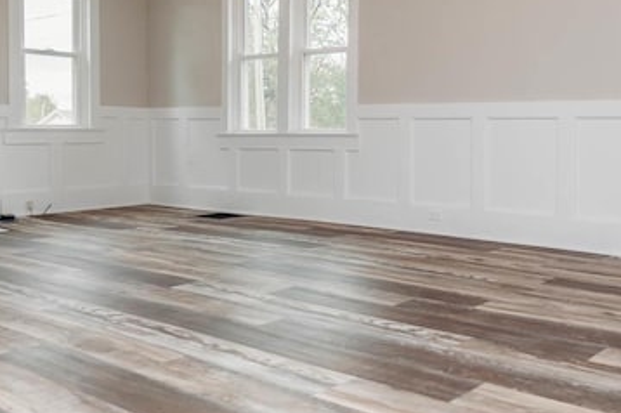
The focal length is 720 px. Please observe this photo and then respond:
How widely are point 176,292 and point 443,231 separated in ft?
7.65

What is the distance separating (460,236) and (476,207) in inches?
9.4

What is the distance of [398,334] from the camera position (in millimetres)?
2728

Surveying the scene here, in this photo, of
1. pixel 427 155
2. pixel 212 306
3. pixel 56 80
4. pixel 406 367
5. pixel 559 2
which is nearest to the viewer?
pixel 406 367

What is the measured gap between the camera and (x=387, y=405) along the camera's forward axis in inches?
80.7

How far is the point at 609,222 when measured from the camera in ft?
14.4

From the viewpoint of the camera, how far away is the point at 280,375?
2.32 m

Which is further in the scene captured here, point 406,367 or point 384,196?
point 384,196

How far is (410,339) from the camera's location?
265 centimetres

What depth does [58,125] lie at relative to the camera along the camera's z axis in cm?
691

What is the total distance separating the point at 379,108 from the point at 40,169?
319cm

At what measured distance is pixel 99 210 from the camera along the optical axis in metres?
7.03

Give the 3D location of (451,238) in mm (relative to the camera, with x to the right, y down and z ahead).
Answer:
(999, 227, 5031)

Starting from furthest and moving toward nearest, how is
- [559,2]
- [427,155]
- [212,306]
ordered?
[427,155] → [559,2] → [212,306]

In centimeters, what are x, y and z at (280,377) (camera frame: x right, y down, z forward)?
(-9, 53, 231)

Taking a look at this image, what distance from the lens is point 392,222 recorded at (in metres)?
5.54

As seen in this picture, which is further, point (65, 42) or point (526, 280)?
point (65, 42)

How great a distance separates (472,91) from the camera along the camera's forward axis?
5015 mm

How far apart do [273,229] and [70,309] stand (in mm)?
2460

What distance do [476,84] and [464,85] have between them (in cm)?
10

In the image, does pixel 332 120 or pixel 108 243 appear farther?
pixel 332 120

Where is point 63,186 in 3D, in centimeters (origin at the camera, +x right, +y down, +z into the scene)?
(-224, -20, 696)

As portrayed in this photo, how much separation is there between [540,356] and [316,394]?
0.80 metres
